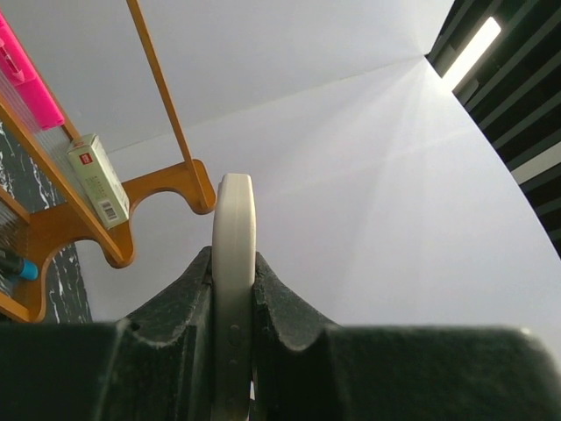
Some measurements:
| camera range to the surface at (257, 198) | 0.858 meters |
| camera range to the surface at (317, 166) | 0.892 meters |
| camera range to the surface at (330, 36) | 0.816 meters |
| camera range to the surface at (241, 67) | 0.795 meters |
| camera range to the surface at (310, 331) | 0.075 meters |
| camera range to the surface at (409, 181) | 0.895 meters |
